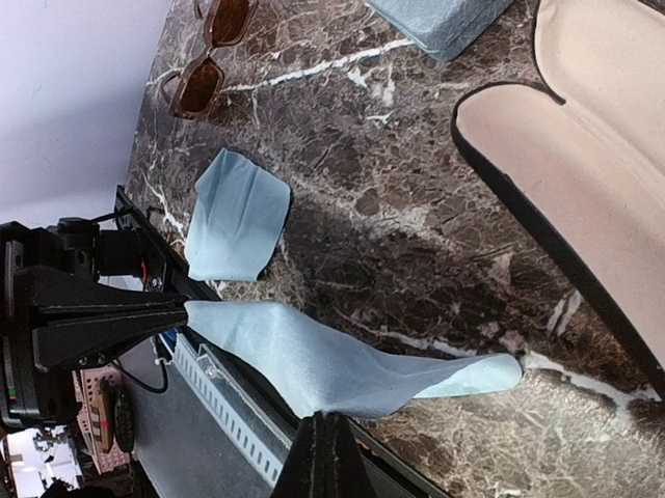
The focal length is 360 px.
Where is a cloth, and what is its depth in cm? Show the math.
Position in the image: (241, 210)
Edges: (228, 280), (248, 160)
Apparent span = sqrt((248 - 228)^2 + (280 - 160)^2) = 122 px
Real span: about 10.1 cm
Distance from the camera = focal length * real span / apparent span = 360 * 10.1 / 122 = 29.8 cm
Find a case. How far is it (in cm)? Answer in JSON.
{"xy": [572, 153], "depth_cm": 11.8}
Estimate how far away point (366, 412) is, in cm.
9.4
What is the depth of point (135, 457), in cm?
58.0
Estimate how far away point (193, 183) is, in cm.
35.4
